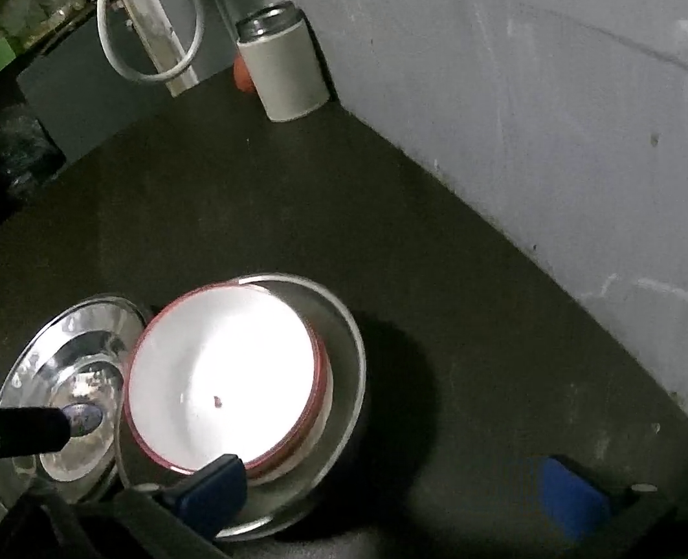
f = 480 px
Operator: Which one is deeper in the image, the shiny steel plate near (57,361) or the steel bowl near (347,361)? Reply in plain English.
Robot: Between the steel bowl near (347,361) and the shiny steel plate near (57,361), the object deeper in the scene is the shiny steel plate.
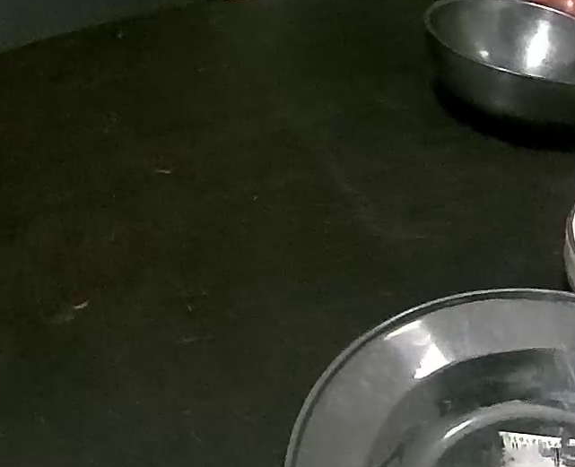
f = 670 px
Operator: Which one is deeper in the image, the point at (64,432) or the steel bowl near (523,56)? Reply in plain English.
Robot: Between the steel bowl near (523,56) and the point at (64,432), the object deeper in the scene is the steel bowl near (523,56).
